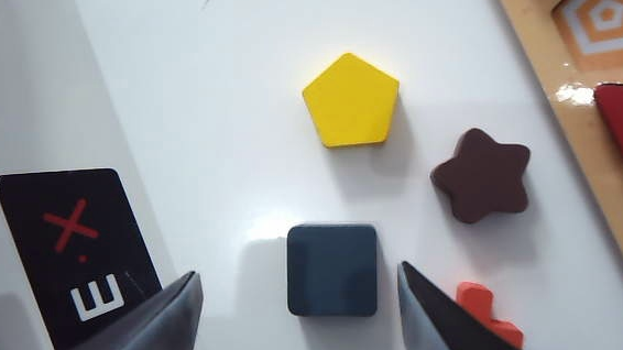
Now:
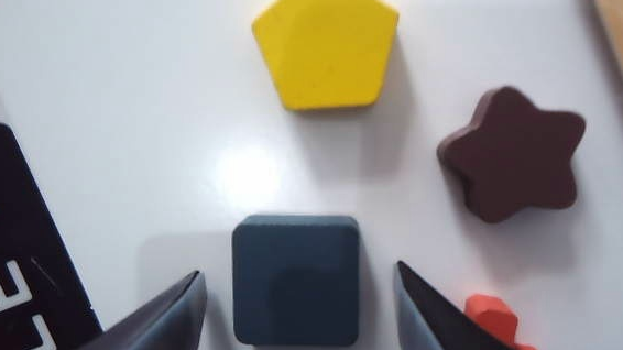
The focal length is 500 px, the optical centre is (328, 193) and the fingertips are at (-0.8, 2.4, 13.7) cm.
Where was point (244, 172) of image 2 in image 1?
[296, 193]
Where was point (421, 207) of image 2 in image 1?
[420, 215]
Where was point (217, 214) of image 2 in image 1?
[279, 225]
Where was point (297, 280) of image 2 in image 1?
[333, 265]
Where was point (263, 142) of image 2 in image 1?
[309, 172]
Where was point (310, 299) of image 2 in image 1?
[342, 279]
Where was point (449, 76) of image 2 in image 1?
[436, 123]
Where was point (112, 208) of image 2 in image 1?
[202, 223]
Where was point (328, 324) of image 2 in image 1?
[355, 296]
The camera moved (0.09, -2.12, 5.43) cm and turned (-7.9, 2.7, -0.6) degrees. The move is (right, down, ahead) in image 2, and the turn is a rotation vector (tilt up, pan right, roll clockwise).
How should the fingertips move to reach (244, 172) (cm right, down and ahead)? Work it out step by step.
Same point in image 1: (296, 193)
Lens distortion: small
Without the rotation = (296, 193) rotated by (7.9, -2.7, 0.6) degrees = (272, 123)
Disparity in y = 123 - 172 = -49 px
Pixels from centre = 123 - 193 = -70 px
Depth = (focal length × move down - pixels from centre × move ahead) / disparity = (500 × (-2.12) - (-70) × 5.43) / (-49) = (-1060 - (-380.1)) / (-49) = -679.9 / (-49) = 13.9 cm
Right of the camera = (x - centre x) × depth / focal length = (244 - 328) × 13.9 / 500 = -2.3 cm
Down from the camera = (y - centre y) × depth / focal length = (172 - 193) × 13.9 / 500 = -0.6 cm
From the fingertips = (right, down, depth) - fingertips = (-2.3, -0.6, 13.9) - (-0.8, 2.4, 13.7) = (-1.5, -3.0, 0.2) cm
Between the fingers? no
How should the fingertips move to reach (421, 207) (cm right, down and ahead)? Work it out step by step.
Same point in image 1: (420, 215)
Lens distortion: small
Without the rotation = (420, 215) rotated by (7.9, -2.7, 0.6) degrees = (396, 147)
Disparity in y = 147 - 207 = -60 px
Pixels from centre = 147 - 193 = -46 px
Depth = (focal length × move down - pixels from centre × move ahead) / disparity = (500 × (-2.12) - (-46) × 5.43) / (-60) = (-1060 - (-249.78)) / (-60) = -810.22 / (-60) = 13.5 cm
Right of the camera = (x - centre x) × depth / focal length = (421 - 328) × 13.5 / 500 = 2.5 cm
Down from the camera = (y - centre y) × depth / focal length = (207 - 193) × 13.5 / 500 = 0.4 cm
From the fingertips = (right, down, depth) - fingertips = (2.5, 0.4, 13.5) - (-0.8, 2.4, 13.7) = (3.3, -2.0, -0.2) cm
Between the fingers? no
